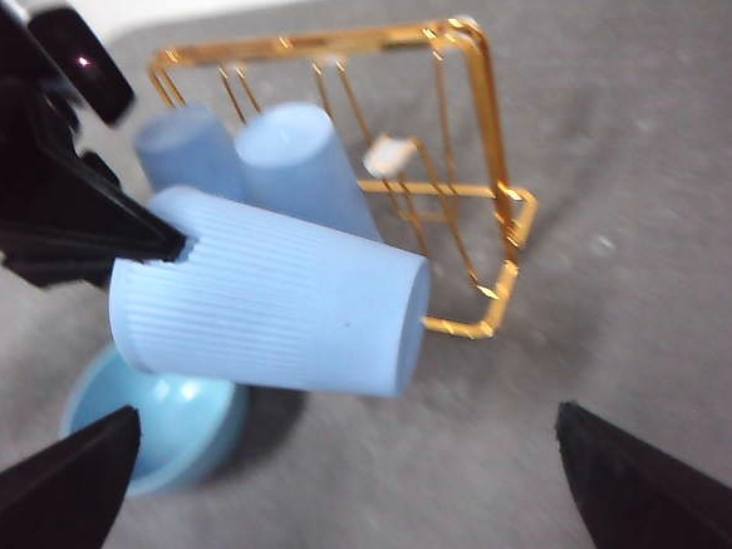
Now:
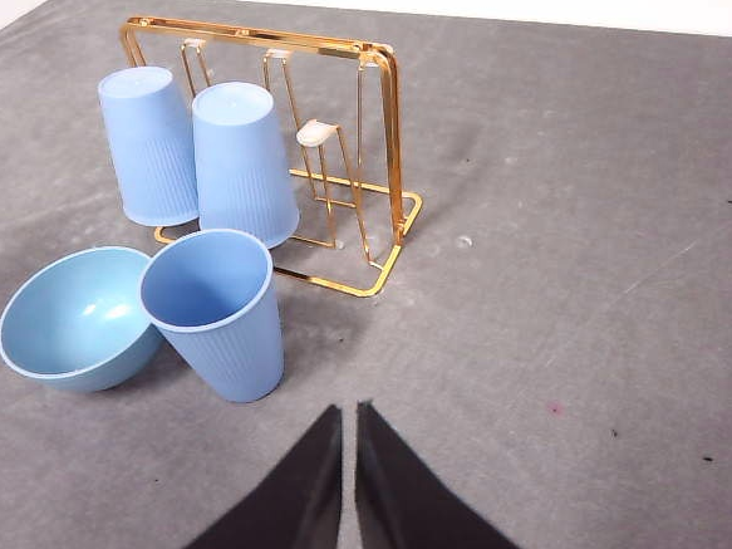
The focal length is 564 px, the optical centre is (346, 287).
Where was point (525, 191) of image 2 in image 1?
[674, 164]
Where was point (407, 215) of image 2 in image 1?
[518, 220]
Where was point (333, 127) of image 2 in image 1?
[411, 143]
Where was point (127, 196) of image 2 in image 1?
hidden
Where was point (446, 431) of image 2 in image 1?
hidden
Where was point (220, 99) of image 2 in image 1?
[269, 135]
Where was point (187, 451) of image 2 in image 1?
out of view
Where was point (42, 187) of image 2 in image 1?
hidden
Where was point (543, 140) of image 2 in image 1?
[686, 90]
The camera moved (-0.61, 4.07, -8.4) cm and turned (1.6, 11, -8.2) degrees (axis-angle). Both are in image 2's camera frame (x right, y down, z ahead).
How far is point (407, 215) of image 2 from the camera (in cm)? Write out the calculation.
Match in image 1: (518, 220)
Lens distortion: small
Corrected for the turn = (518, 220) rotated by (-1.6, -11, 8.2) degrees = (411, 255)
Parallax in y = 255 - 215 = 40 px
Pixels from centre = 255 - 287 = -32 px
Depth = (focal length * move down - pixels from centre * move ahead) / parallax = (564 * 4.07 - (-32) * (-8.4)) / 40 = (2295.48 - 268.8) / 40 = 2026.68 / 40 = 50.7 cm
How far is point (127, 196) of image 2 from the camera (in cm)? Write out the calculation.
Match in image 1: hidden, so can't triangulate
Depth by eye ≈ 47.0 cm
